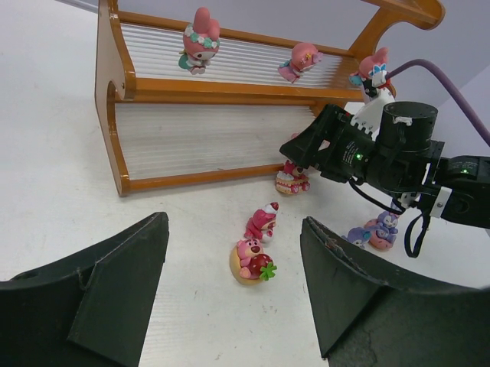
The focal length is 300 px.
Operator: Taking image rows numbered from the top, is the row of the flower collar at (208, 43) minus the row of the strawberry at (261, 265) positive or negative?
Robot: negative
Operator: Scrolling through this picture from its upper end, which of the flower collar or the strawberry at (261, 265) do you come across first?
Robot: the flower collar
